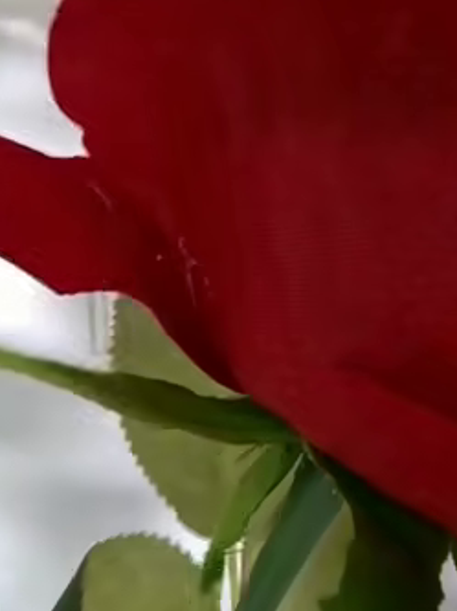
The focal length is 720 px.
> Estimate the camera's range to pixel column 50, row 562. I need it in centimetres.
About 21.6 cm.
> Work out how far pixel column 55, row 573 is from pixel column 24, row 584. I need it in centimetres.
About 1.0 cm.
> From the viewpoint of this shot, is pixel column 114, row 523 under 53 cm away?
Yes.
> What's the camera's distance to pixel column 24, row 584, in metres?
About 0.214 m.
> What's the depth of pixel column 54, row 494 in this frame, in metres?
About 0.218 m.
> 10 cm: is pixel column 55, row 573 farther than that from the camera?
Yes.
